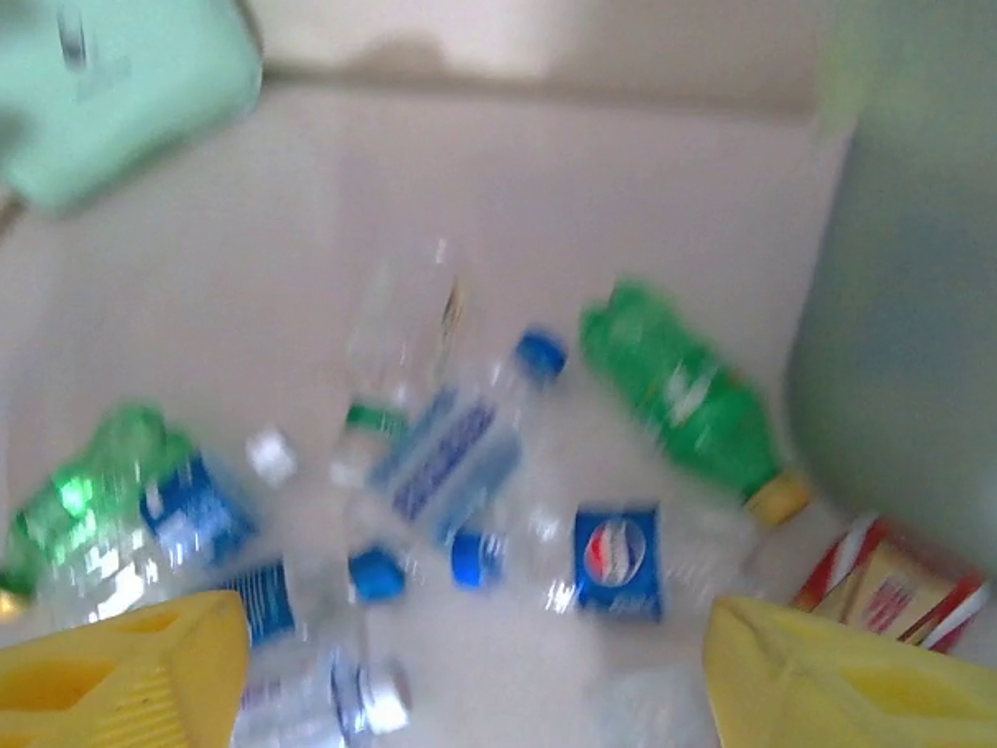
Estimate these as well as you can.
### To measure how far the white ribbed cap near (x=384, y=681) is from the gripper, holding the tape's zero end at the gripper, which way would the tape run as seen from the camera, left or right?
left

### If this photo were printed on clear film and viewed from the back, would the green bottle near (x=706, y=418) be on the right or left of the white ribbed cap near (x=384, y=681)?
left

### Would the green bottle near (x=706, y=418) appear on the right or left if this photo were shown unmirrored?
right

